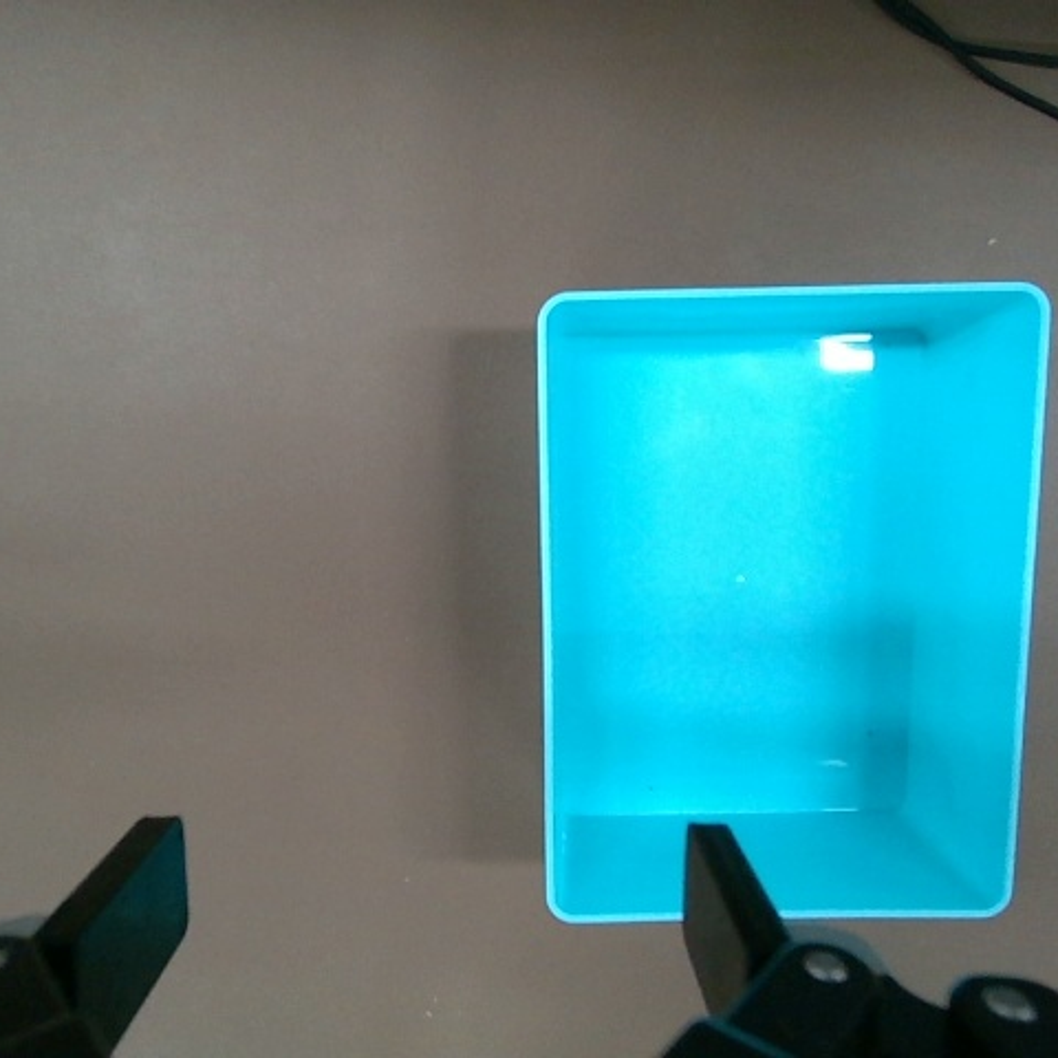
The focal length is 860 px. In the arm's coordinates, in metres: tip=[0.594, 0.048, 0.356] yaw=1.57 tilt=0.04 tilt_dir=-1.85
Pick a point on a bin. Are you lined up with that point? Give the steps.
Bin: at (549, 596)
Going straight down, the gripper lands at: (495, 567)
Error right in the picture: about 0.029 m
Error up in the picture: about 0.002 m
Picture right, in the arm's axes = (cos(yaw), sin(yaw)) = (cos(1.57), sin(1.57)) = (0.001, 1.000)
Picture up, in the arm's axes = (-sin(yaw), cos(yaw)) = (-1.000, 0.001)
Move = error right * picture right + error up * picture up = 0.029 * (0.001, 1.000) + 0.002 * (-1.000, 0.001) = (-0.002, 0.029) m
Target = tip + move = (0.594, 0.048) + (-0.002, 0.029) = (0.592, 0.077) m
Length of the move = sqrt((-0.002)^2 + 0.029^2) = 0.029 m
Lined up (within 0.02 m)? 0.029 >= 0.02, so no
